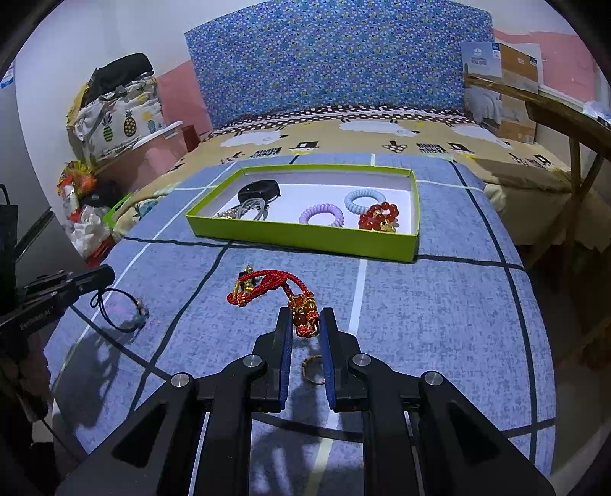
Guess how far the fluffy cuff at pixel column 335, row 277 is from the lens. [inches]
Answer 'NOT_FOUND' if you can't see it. NOT_FOUND
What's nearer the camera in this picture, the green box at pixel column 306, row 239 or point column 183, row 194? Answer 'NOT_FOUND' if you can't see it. green box at pixel column 306, row 239
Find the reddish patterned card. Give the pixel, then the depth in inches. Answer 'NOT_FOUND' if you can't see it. NOT_FOUND
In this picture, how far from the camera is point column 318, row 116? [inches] 43.9
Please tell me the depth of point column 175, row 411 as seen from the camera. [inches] 2.0
